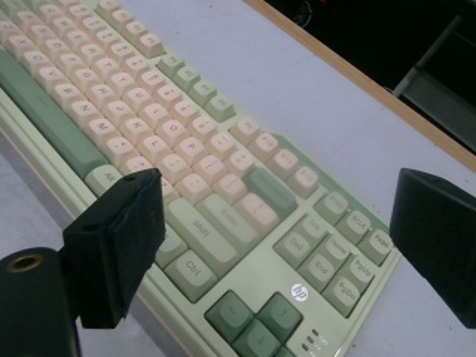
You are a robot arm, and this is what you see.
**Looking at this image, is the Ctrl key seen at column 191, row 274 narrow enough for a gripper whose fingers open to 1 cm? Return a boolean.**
False

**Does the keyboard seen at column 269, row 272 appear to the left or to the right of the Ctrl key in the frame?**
Right

